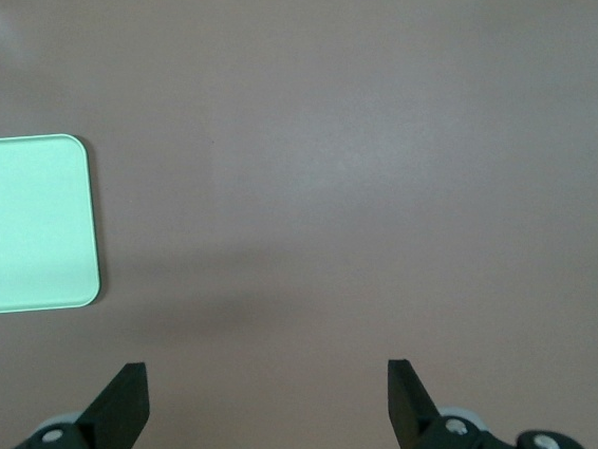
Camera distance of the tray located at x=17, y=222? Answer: 618 millimeters
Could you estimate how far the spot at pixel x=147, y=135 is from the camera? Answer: 615 millimeters
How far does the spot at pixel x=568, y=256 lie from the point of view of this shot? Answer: 642 millimeters
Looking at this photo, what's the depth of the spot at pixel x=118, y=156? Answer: 617 millimeters
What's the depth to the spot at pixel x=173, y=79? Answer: 610 millimeters
